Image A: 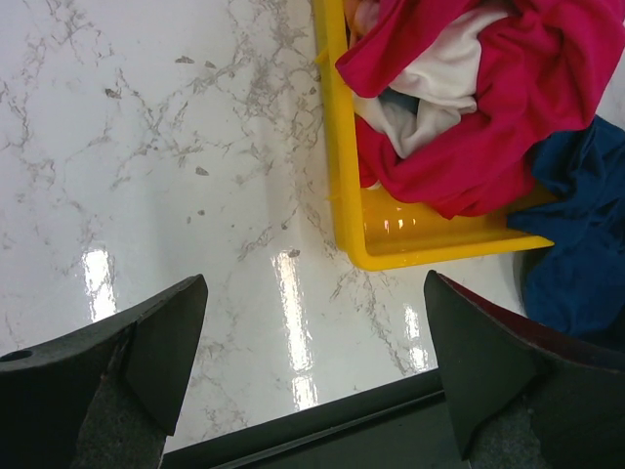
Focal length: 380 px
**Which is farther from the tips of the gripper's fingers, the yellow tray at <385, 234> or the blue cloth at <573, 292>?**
blue cloth

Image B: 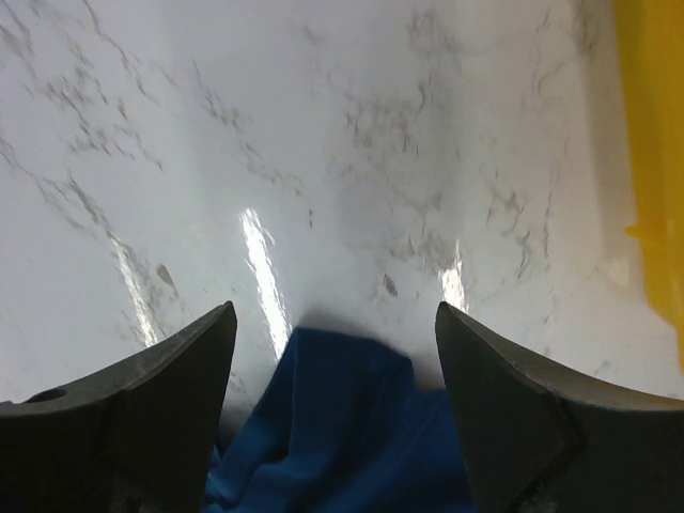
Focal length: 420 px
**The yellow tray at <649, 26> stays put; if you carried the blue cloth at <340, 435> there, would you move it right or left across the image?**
right

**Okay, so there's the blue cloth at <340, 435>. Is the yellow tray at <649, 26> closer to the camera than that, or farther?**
closer

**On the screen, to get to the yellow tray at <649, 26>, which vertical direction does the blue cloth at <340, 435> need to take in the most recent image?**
up

